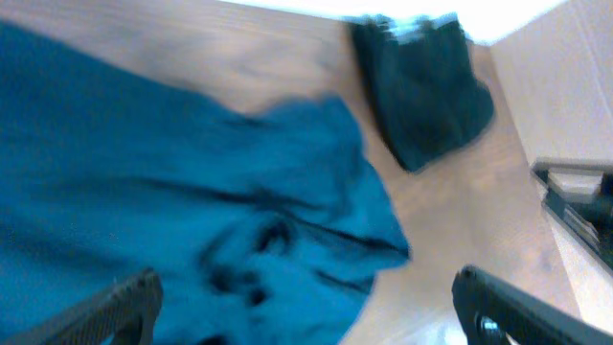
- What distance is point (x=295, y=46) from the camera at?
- Around 44.9 centimeters.
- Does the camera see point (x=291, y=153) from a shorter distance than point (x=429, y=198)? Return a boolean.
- True
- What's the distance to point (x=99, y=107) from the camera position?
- Around 30.0 centimeters.
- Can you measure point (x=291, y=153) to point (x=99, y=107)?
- Around 21.0 centimeters.
